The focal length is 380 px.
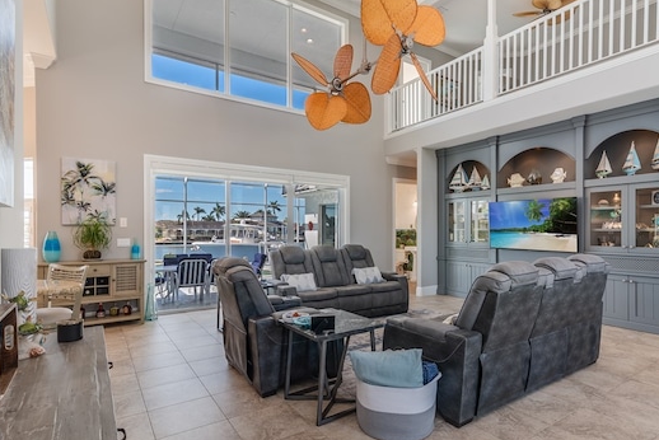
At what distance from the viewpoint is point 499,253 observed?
6.54 m

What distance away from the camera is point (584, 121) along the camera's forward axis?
210 inches

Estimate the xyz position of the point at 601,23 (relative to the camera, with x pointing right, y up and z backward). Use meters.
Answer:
(3.31, 2.38, -4.46)

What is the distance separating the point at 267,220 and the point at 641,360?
18.7 ft

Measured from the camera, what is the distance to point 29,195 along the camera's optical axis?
19.8ft

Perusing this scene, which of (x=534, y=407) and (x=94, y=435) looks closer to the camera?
(x=94, y=435)

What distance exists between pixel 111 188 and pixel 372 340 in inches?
177

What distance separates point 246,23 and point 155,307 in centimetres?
517

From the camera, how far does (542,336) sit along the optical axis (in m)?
2.89

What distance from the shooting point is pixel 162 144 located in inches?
238

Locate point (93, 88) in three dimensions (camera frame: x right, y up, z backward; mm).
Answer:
(-3295, 1843, -5566)

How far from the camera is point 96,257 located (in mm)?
5324

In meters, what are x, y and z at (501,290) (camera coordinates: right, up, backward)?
(1.13, -0.46, -2.39)

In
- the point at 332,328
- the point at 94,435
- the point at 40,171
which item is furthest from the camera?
the point at 40,171

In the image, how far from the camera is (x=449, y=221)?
768 centimetres

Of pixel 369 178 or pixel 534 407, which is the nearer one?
pixel 534 407

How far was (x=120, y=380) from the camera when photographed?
341 centimetres

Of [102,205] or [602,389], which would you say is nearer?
[602,389]

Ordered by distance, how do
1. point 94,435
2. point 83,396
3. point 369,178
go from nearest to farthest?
1. point 94,435
2. point 83,396
3. point 369,178

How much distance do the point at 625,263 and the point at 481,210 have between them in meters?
2.53

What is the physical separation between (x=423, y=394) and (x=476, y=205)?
554 centimetres

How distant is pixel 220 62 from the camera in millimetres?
6719

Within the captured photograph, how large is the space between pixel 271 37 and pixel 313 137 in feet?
6.68
